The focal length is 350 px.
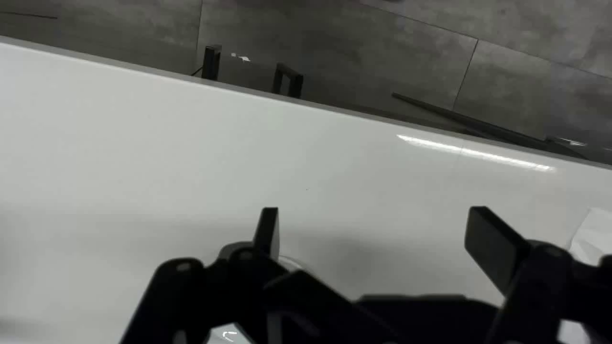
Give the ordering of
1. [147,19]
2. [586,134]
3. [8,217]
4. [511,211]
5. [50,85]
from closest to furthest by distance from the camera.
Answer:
[50,85]
[8,217]
[511,211]
[147,19]
[586,134]

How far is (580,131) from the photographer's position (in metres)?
1.52

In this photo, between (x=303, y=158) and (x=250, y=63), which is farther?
(x=250, y=63)

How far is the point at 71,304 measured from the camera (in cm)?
37.3

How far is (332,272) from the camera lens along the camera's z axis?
0.41m

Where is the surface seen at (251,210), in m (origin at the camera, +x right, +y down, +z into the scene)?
(-0.058, 0.039, 0.367)

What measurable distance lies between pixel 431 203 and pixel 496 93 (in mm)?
1195

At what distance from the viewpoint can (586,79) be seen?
1.42 meters

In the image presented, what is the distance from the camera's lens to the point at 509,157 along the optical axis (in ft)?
1.29

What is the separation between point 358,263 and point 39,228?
1.084 ft

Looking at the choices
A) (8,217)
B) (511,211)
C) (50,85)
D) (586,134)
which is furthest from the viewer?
(586,134)

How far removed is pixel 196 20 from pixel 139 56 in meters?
0.22

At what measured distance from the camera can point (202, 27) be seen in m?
1.13

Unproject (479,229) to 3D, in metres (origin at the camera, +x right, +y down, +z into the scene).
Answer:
(0.072, 0.023, 0.147)

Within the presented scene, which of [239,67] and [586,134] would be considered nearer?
[239,67]

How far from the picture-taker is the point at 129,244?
35.9cm

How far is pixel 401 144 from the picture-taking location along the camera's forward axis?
36.6 centimetres

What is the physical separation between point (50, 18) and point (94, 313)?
42.16 inches

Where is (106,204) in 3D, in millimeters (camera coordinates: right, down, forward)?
(-195, 30, 341)

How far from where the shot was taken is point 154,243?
0.36 meters

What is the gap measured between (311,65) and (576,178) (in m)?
0.94

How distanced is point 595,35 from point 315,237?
1590 millimetres

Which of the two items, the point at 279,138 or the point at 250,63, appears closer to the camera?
the point at 279,138
